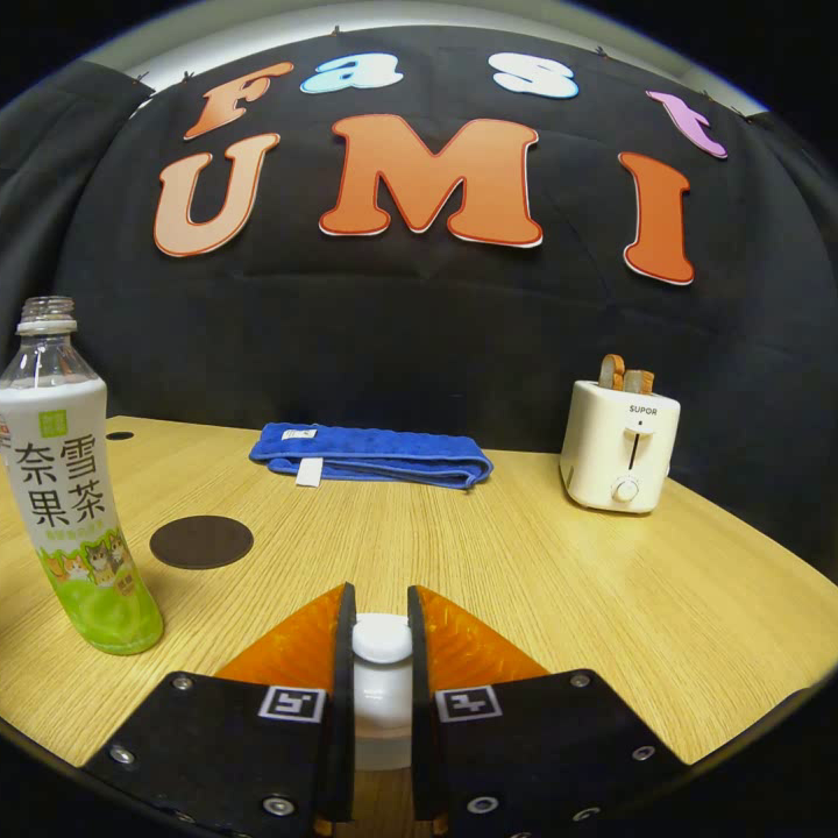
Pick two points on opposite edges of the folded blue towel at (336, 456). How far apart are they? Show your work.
Physical size ≈ 35.4 cm
Edges: (252, 451), (492, 467)
Apparent size = √((492 − 252)² + (467 − 451)²) = 241 px
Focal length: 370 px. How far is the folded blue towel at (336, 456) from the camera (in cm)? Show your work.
Distance from the camera = focal length × physical size / apparent size = 370 × 35.4 / 241 = 54.3 cm
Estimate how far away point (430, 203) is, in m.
0.526
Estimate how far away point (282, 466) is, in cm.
50.6
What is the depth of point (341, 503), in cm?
42.0
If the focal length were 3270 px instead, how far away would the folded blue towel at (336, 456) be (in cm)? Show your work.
Distance from the camera = focal length × physical size / apparent size = 3270 × 35.4 / 241 = 480.3 cm
